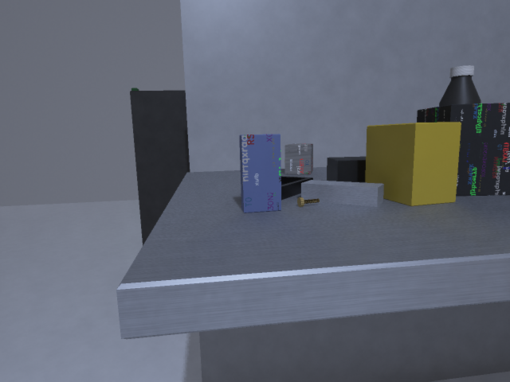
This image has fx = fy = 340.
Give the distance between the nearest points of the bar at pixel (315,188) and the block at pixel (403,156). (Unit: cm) 0.9
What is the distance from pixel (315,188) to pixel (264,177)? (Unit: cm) 7.1
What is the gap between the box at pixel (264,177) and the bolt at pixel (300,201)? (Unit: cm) 2.1
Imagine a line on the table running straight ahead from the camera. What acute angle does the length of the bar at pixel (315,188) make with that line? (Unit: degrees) 58
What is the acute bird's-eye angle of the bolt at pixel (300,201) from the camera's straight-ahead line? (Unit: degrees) 73
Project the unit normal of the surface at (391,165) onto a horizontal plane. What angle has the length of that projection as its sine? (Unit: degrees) 90
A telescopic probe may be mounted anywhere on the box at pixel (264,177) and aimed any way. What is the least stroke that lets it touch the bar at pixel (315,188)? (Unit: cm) 4.4
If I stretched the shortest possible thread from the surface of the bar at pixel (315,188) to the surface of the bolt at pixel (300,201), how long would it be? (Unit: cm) 1.5
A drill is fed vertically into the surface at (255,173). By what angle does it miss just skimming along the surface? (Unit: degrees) 0
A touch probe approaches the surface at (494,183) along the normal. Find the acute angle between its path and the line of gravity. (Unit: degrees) 90
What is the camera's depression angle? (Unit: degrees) 9
